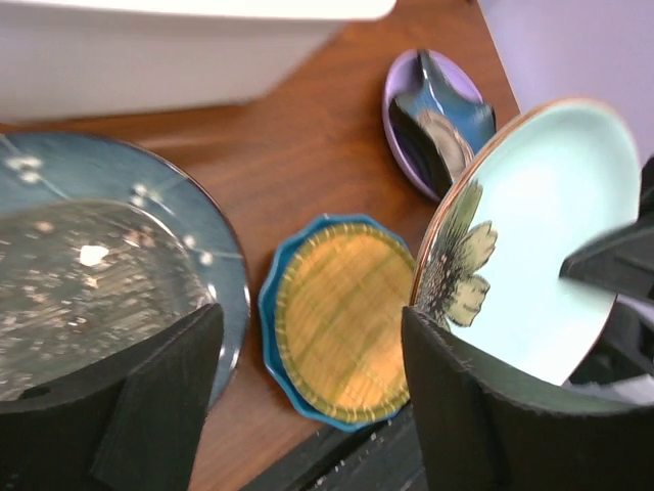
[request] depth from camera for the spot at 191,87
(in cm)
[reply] Roughly 29.0 centimeters
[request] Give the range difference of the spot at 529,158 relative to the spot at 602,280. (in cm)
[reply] Roughly -5.7 centimeters
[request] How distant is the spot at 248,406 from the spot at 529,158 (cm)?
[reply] Roughly 27.6 centimeters
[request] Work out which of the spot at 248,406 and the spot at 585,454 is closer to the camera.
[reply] The spot at 585,454
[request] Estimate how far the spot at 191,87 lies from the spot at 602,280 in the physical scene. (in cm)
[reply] Roughly 31.4 centimeters
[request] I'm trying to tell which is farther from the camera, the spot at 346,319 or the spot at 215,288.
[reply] The spot at 346,319
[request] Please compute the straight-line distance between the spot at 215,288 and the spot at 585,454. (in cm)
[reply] Roughly 25.6 centimeters
